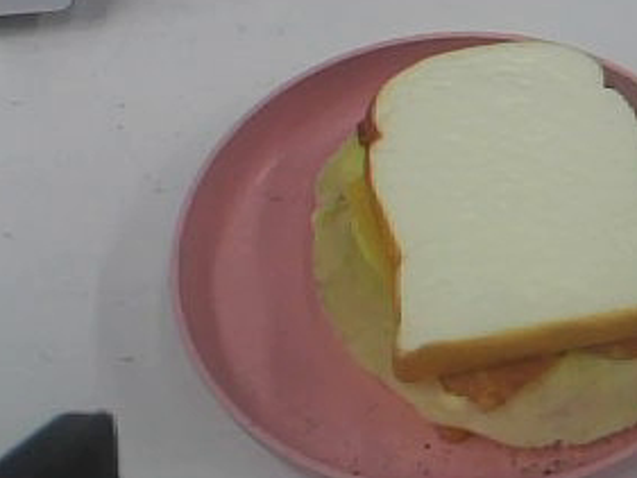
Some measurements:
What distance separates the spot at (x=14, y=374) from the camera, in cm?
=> 43.0 cm
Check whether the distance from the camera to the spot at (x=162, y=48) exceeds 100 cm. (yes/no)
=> no
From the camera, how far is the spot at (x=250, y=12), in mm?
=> 539 mm
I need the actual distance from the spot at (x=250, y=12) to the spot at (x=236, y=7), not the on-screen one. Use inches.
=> 0.3 in
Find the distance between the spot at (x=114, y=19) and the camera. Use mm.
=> 546 mm
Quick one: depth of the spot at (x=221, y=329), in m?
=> 0.420 m
